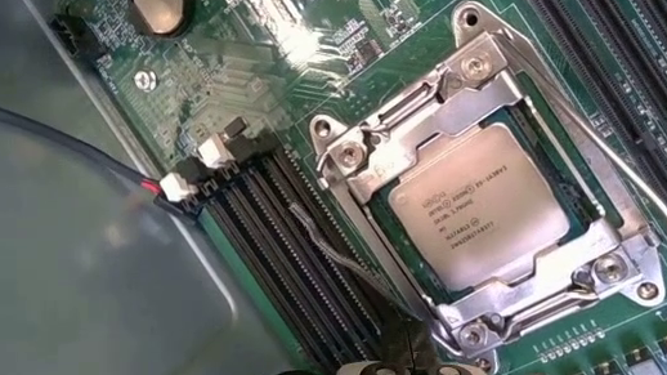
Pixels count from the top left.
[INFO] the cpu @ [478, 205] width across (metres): 0.043
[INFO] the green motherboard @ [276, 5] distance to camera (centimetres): 16.3
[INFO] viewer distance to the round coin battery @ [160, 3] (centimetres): 16.9
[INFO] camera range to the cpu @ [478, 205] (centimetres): 15.0
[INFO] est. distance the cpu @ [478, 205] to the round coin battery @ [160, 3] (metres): 0.124
